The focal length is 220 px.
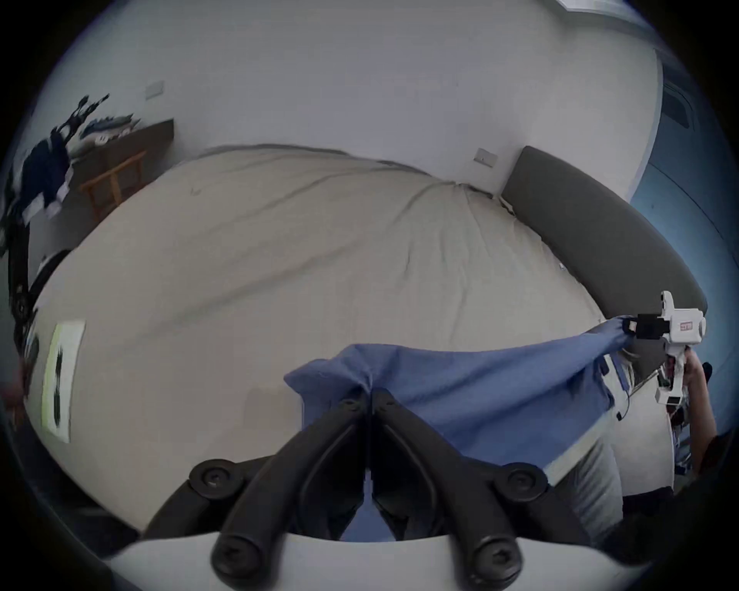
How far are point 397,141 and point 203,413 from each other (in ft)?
4.648

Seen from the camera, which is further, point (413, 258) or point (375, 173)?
point (375, 173)

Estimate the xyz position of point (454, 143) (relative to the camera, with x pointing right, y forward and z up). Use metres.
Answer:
(0.528, 1.088, 0.957)

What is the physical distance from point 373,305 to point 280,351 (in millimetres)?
156

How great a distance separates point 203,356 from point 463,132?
157.2 centimetres

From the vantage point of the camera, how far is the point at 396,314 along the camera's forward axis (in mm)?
335

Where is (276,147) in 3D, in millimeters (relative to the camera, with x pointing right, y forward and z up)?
(-505, 939, 808)

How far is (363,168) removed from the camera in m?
0.906

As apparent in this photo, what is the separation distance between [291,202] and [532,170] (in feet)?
4.838

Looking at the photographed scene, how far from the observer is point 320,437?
6.5cm

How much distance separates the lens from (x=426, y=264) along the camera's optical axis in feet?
1.503

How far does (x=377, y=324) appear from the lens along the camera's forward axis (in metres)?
0.313

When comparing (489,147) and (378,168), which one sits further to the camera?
(489,147)

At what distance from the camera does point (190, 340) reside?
0.213m

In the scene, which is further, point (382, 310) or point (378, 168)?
point (378, 168)

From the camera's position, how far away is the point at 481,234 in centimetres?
69.6

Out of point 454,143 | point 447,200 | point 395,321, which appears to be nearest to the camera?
point 395,321

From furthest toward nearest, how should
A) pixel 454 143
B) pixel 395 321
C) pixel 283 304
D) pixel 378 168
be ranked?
pixel 454 143 > pixel 378 168 > pixel 395 321 > pixel 283 304

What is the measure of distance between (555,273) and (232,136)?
1786 mm

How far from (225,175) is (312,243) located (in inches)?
21.00

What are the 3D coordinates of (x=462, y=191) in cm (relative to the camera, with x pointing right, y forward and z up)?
(55.0, 113.8, 63.1)

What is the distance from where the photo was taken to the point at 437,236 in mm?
570

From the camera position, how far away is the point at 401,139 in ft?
3.498
